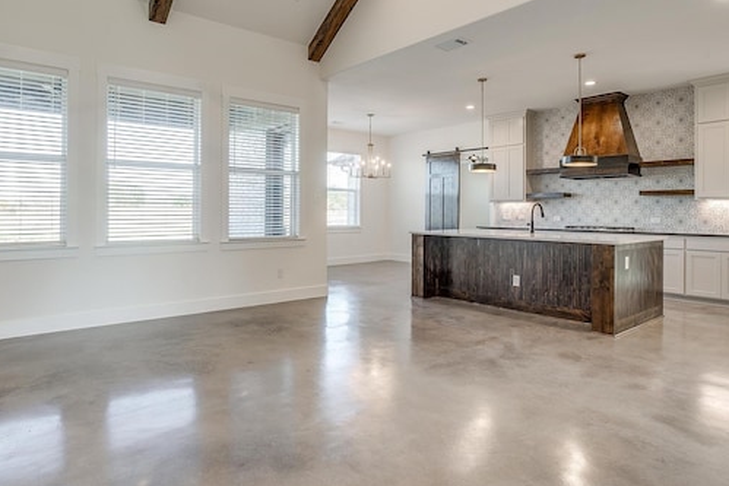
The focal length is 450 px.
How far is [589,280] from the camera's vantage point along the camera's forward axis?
16.1 ft

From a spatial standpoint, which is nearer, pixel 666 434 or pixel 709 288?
pixel 666 434

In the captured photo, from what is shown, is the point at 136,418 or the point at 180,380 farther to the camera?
the point at 180,380

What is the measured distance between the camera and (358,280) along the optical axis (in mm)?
7931

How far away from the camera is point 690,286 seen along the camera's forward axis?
6266 millimetres

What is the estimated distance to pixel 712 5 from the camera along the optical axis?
3.92 m

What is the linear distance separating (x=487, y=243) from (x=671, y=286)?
2847mm

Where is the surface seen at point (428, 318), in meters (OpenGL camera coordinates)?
(0.73, -0.85, -5.22)

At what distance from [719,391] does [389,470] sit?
8.18ft

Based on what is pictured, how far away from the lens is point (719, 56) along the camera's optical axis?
5.24 meters

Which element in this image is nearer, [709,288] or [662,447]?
[662,447]

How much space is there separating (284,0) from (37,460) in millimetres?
4933

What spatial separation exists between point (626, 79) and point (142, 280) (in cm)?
676

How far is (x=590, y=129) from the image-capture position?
716 cm

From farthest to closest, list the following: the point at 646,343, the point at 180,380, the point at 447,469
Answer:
the point at 646,343
the point at 180,380
the point at 447,469

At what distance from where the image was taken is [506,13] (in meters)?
3.91

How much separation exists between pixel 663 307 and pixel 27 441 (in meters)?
6.67

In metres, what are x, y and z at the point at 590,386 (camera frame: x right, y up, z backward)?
(1.59, -1.00, -3.28)

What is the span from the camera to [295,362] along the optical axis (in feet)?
12.2

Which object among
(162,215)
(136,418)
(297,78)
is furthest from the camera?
(297,78)

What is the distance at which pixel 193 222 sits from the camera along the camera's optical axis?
17.6 feet

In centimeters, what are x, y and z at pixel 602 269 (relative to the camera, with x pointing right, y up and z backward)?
(242, -26, -467)

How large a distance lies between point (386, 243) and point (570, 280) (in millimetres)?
6618
